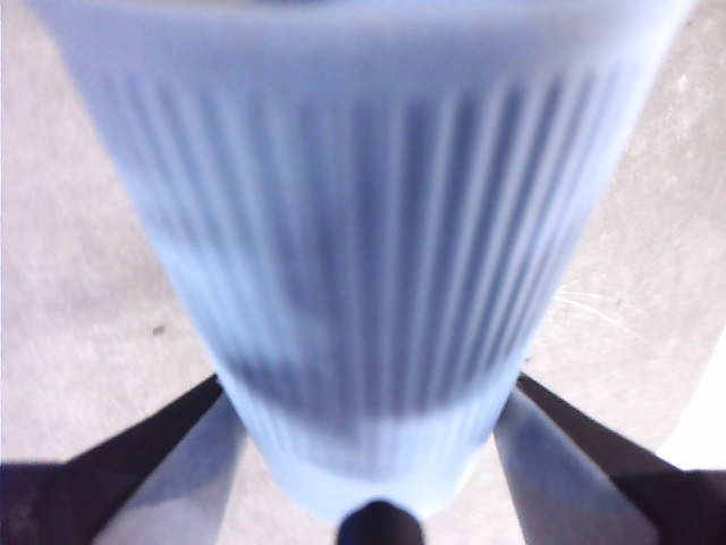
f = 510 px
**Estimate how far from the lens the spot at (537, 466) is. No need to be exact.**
4 inches.

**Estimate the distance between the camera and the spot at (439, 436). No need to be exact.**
4 inches.

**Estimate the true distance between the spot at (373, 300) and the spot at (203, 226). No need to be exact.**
1 inch.

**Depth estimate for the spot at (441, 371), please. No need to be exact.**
3 inches.

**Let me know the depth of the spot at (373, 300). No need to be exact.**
3 inches.

